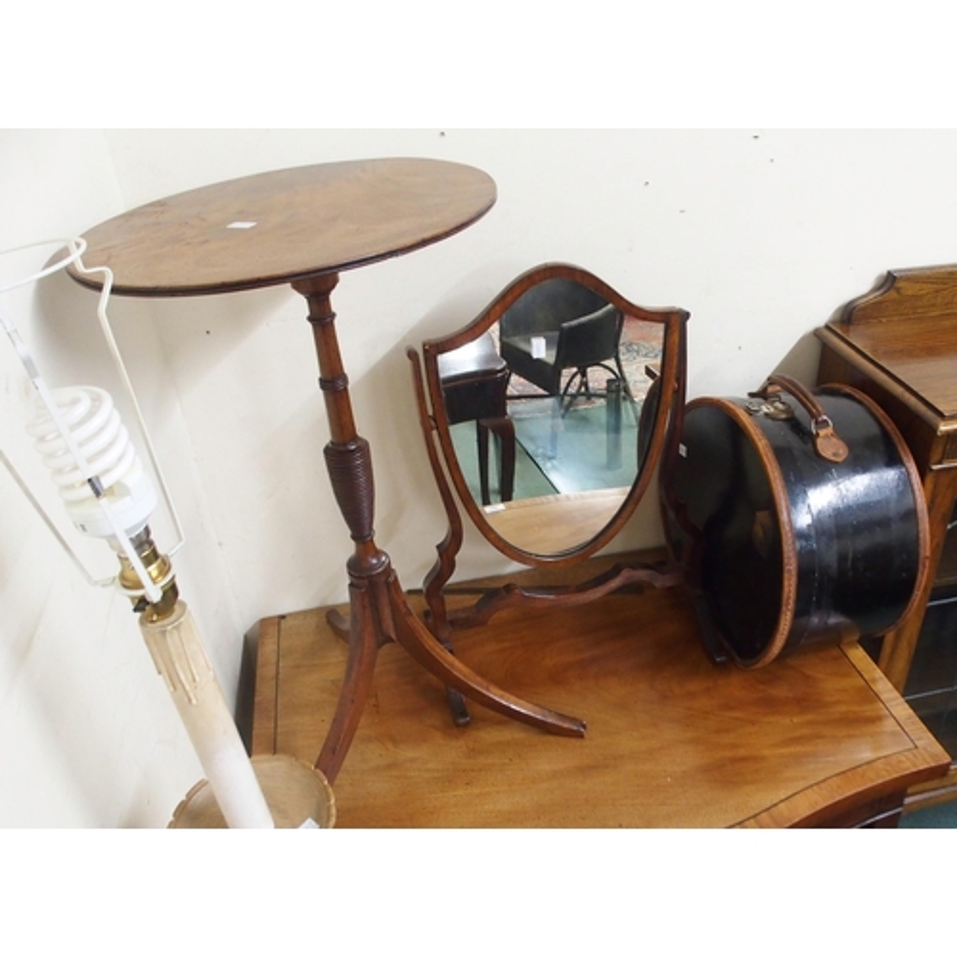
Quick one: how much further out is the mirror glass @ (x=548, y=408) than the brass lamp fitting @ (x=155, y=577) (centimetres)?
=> 49 cm
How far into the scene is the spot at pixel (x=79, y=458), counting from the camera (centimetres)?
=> 91 cm
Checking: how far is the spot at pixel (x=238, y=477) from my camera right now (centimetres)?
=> 156 cm
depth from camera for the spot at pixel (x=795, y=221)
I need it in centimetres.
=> 155 cm
